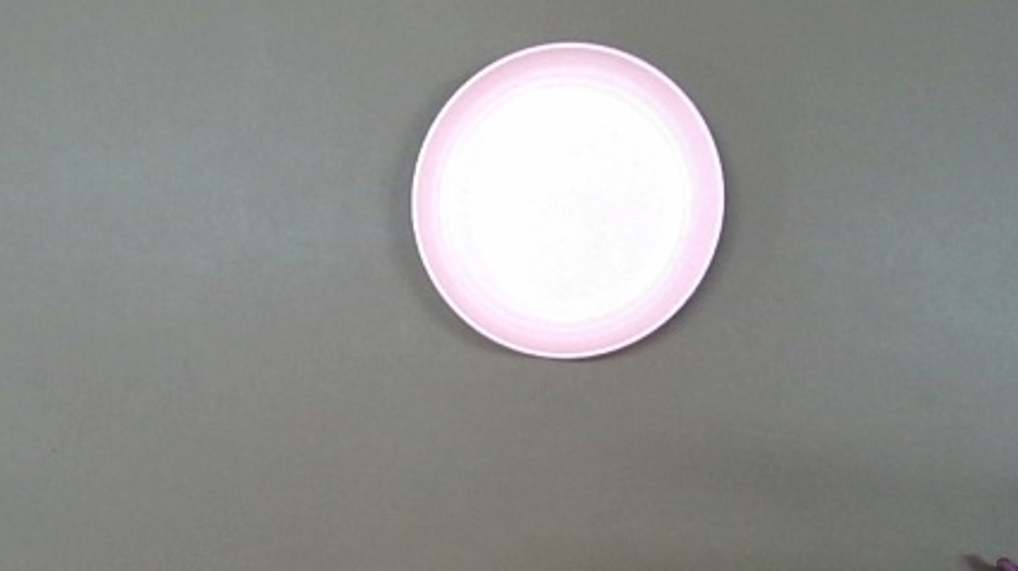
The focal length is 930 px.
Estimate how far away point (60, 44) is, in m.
0.619
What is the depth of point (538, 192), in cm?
60.8
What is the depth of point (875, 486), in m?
0.624
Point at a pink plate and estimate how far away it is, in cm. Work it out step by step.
Pixel: (569, 170)
Edge pixels: (568, 44), (568, 357)
Size in the image = 357 − 44 = 313 px
Real size ≈ 19.7 cm
Depth = focal length × real size ÷ size in the image = 930 × 19.7 ÷ 313 = 58.5 cm
